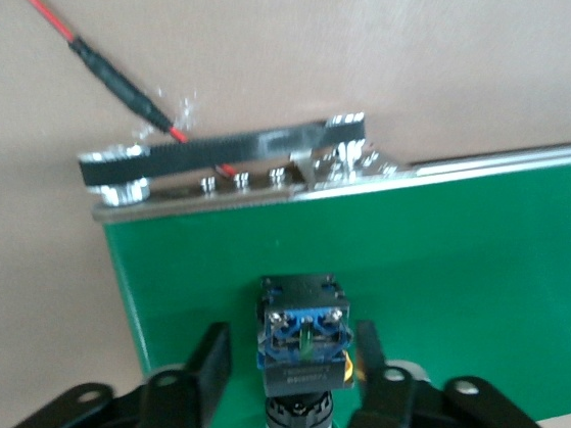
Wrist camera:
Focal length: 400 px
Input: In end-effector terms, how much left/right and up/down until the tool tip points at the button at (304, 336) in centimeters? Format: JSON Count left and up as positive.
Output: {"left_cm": -0.6, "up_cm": 1.3}
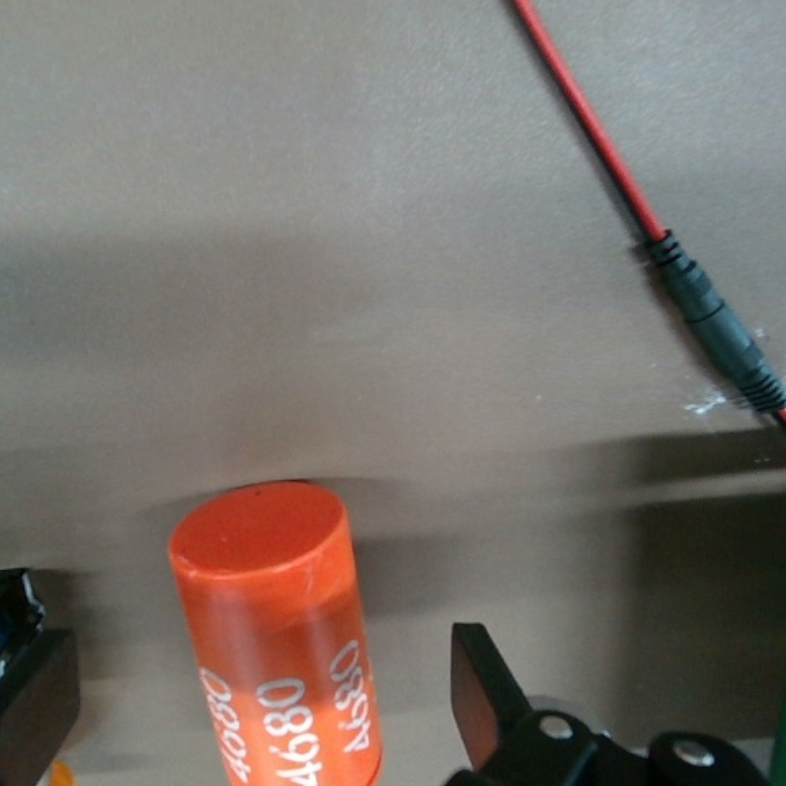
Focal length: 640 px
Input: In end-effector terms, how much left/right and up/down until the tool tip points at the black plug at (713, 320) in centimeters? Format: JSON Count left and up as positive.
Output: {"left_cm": -11.6, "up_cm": 8.3}
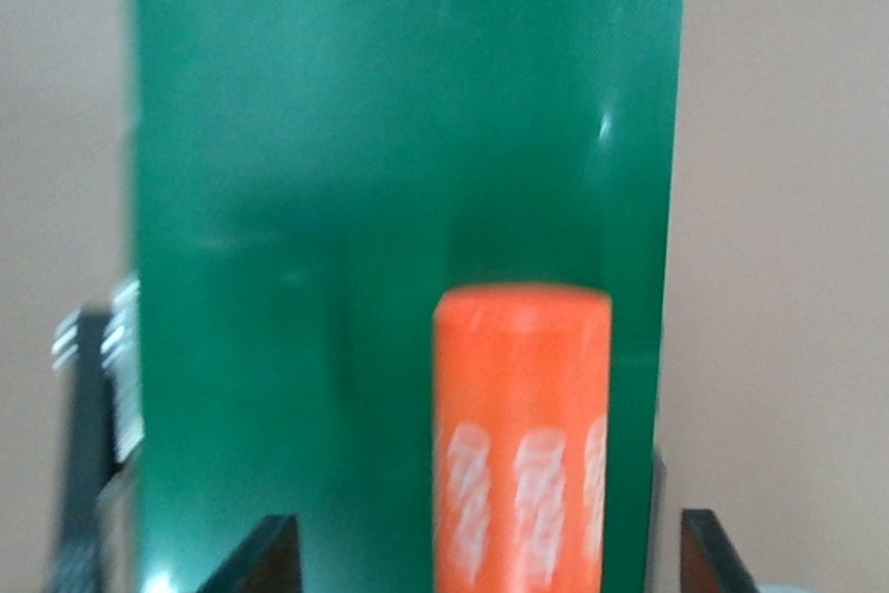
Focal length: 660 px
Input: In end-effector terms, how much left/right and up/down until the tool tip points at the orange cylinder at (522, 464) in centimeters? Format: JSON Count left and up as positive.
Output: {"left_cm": -0.7, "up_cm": 1.8}
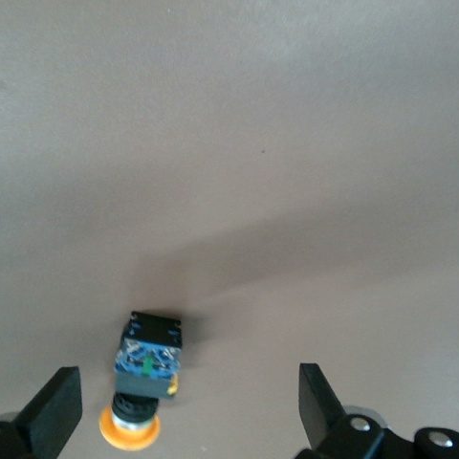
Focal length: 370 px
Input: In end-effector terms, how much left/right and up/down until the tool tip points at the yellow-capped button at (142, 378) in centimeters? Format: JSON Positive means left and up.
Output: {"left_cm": 3.2, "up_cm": -2.7}
